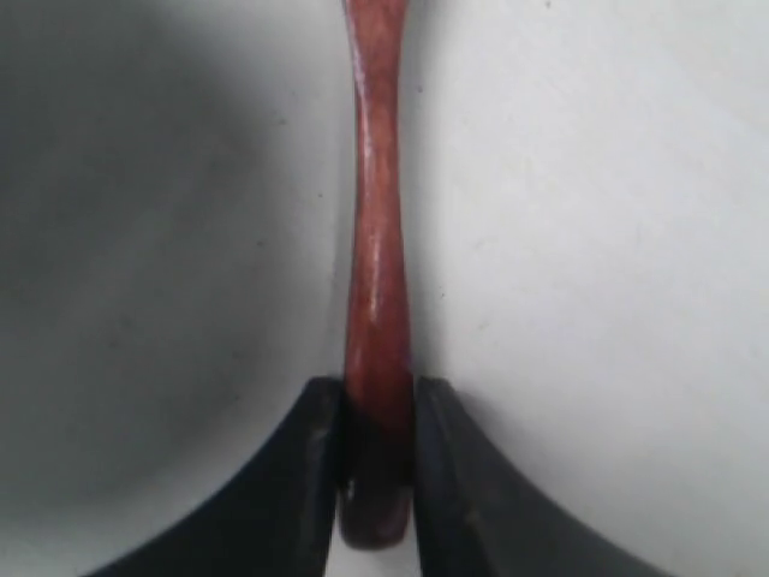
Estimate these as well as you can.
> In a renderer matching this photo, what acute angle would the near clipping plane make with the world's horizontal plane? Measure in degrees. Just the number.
15
